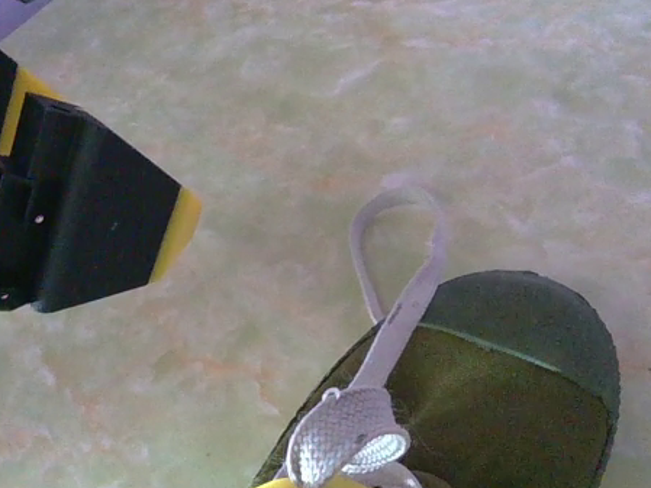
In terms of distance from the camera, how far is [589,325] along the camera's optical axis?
0.662 feet

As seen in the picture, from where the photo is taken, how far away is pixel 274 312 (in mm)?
285

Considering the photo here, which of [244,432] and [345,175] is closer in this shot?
[244,432]

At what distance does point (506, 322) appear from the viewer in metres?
0.208

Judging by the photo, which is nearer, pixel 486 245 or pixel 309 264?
pixel 486 245

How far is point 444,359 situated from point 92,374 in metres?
0.192

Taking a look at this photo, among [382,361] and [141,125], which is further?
[141,125]

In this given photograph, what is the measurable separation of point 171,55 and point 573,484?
414 mm

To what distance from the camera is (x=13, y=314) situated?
0.336 metres

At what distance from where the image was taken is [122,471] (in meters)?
0.255

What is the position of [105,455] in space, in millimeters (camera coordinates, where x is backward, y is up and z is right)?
(-263, -103, -107)

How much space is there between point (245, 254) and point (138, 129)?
16.1 centimetres

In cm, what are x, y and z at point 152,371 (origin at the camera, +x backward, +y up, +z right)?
(-28.4, -6.6, -8.9)

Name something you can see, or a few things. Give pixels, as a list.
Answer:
- white lace [341,446]

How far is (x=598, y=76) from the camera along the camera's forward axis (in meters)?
0.318

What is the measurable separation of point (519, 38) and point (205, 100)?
21.1 centimetres

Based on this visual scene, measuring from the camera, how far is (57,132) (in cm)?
15.1

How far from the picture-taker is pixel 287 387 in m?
0.259
